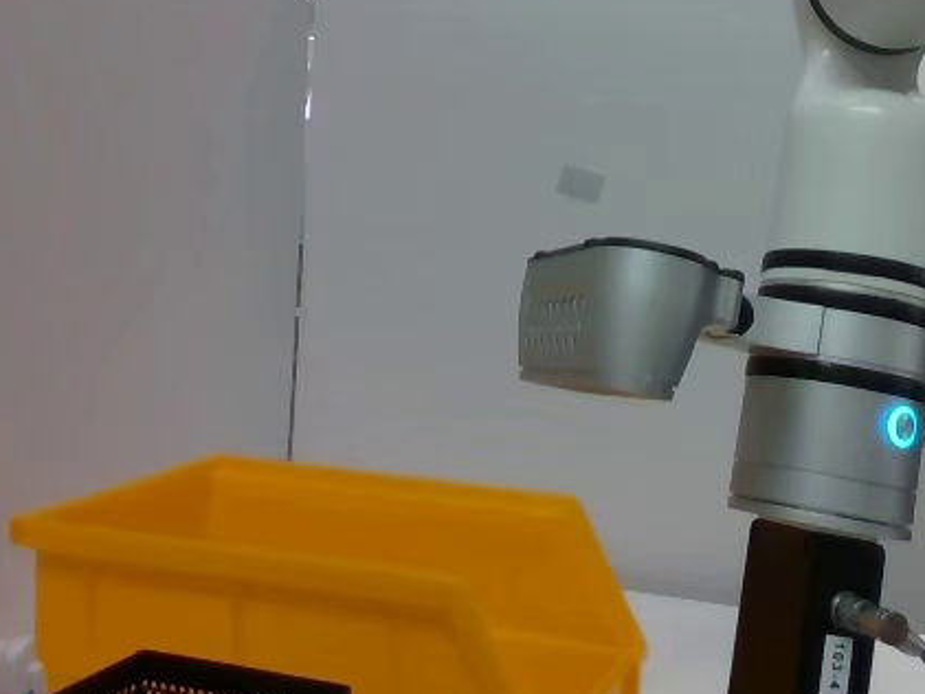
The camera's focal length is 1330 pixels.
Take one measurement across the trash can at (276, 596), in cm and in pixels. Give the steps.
Actual size ≈ 24.3 cm
Edges: (37, 568), (642, 639)
Size in pixels = √((642 - 37)² + (639 - 568)²) = 609 px
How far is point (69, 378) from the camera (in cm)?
70.8
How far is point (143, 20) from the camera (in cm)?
75.6
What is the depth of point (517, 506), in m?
0.58
